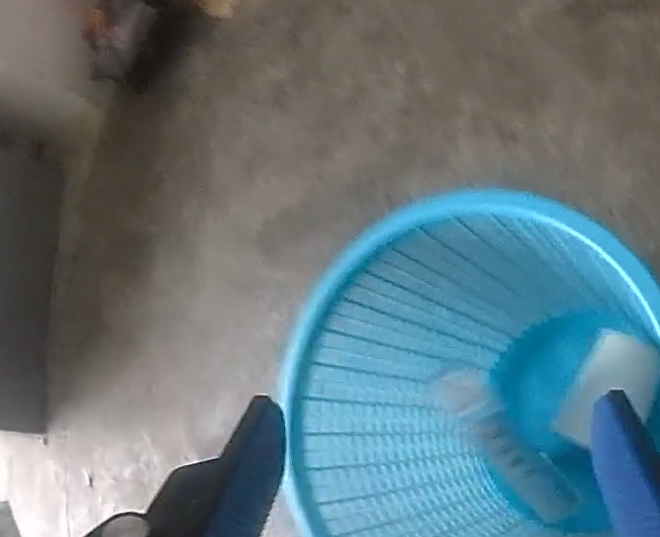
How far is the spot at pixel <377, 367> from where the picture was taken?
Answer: The camera is 44.2 cm from the spot at pixel <377, 367>.
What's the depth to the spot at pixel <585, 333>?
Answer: 49.7 cm, roughly.
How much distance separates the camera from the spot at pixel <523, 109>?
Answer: Maybe 60.1 cm.
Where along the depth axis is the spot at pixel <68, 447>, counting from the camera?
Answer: It's 105.9 cm away.
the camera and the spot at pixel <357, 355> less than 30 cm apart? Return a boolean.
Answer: false
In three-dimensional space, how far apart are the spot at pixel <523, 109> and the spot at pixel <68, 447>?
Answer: 96.4 cm
